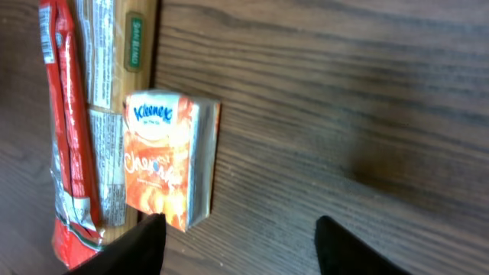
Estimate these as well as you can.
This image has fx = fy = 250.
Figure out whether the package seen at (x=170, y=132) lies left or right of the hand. Left, no doubt.
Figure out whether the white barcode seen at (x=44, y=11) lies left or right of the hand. Left, no doubt.
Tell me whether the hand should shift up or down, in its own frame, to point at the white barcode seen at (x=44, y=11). Move up.
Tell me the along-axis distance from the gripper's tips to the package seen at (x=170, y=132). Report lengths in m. About 0.048 m along the axis.
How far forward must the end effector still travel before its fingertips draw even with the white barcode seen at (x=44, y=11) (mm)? 90 mm forward.
